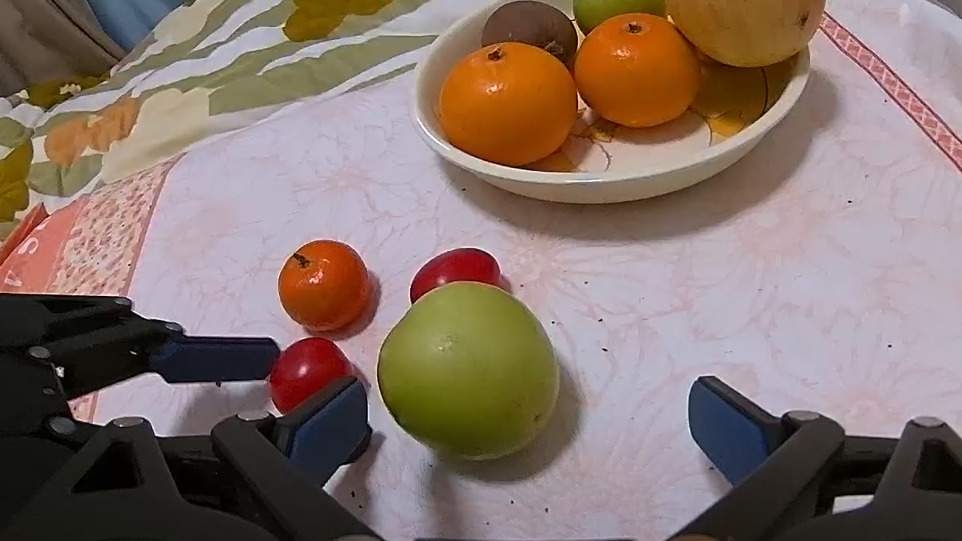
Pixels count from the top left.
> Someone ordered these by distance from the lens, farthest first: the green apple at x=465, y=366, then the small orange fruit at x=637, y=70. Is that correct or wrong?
wrong
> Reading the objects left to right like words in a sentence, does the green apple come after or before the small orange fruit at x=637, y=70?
before
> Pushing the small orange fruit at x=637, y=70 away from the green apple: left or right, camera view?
right
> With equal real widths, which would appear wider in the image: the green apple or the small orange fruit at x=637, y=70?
the green apple
